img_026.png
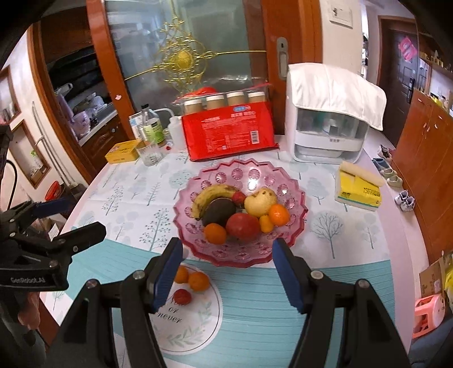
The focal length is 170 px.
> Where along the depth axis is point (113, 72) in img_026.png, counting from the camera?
Its depth is about 0.496 m.
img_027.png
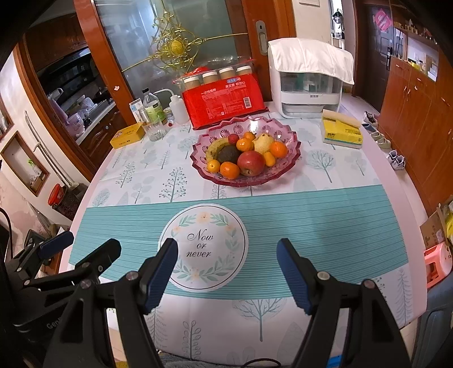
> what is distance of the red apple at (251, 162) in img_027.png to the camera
Its depth is about 0.388 m.
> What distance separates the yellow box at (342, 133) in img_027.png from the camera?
0.412 m.
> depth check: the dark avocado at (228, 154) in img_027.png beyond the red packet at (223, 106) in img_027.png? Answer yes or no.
No.
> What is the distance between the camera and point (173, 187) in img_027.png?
About 0.470 m.
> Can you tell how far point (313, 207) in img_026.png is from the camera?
Roughly 0.393 m.
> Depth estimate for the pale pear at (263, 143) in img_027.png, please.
I'd say 0.414 m.
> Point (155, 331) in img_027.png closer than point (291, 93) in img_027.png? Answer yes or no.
Yes.
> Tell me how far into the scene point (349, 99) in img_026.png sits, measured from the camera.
It's roughly 0.300 m from the lens.
